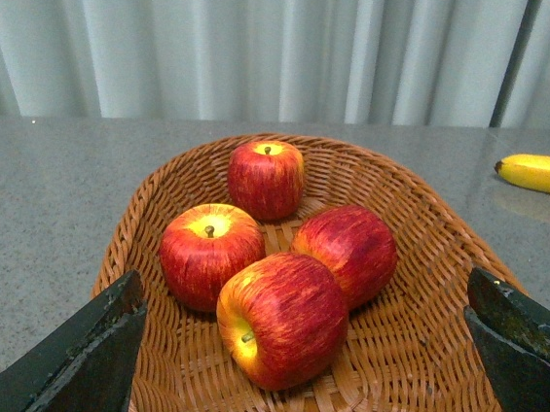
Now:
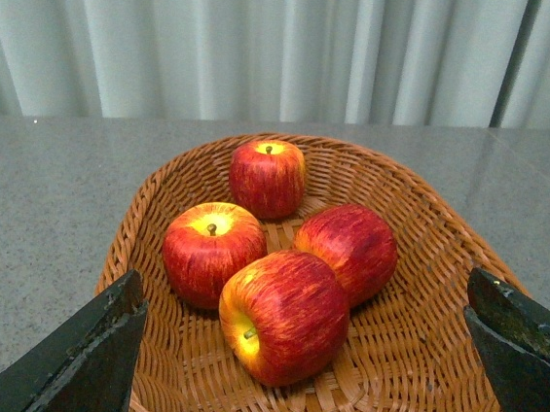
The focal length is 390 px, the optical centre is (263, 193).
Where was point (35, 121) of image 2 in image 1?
[33, 122]
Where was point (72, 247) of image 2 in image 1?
[69, 248]
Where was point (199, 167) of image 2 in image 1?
[197, 168]
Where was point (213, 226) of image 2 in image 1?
[211, 228]
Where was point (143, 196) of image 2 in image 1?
[141, 197]
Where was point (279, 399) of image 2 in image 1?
[278, 403]
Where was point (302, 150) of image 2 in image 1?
[301, 150]
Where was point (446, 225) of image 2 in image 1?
[446, 227]
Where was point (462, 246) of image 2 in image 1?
[463, 248]
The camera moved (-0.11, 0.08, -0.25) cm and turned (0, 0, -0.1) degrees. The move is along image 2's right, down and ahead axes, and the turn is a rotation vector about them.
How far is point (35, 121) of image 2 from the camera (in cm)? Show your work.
Same point in image 1: (33, 122)
Lens distortion: small
Corrected for the turn = (33, 122) rotated by (0, 0, 0.1) degrees = (33, 122)
Disparity in x = 33 - 35 = -2 px, too small to triangulate
Estimated depth ~ 63.0 cm
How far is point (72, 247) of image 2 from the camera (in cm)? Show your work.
Same point in image 1: (69, 248)
Lens distortion: small
Corrected for the turn = (69, 248) rotated by (0, 0, 0.1) degrees = (69, 248)
Disparity in x = 69 - 72 = -3 px, too small to triangulate
Estimated depth ~ 34.8 cm
